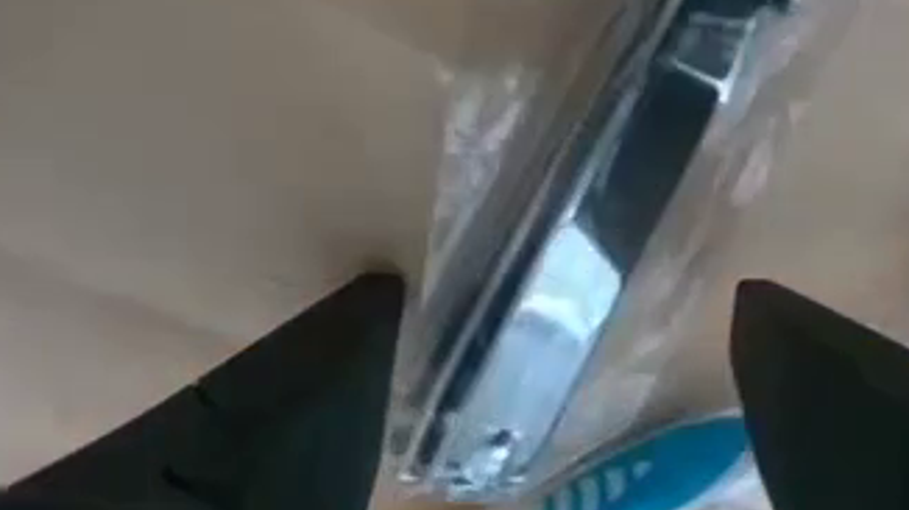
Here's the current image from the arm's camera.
How far must the end effector travel sideways and vertically to aim directly at the blue toothbrush at <625, 480>? Round it. Use a full sentence.
=> Pointing the fingers straight at the blue toothbrush at <625, 480> calls for a shift of 0.01 metres right and 0.02 metres down.
How far is it from the fingertips to the wrapped silver nail clipper at <584, 221>? Round it. Use a full sentence.
=> From the end effector fingertips to the wrapped silver nail clipper at <584, 221> it is 0.03 metres.
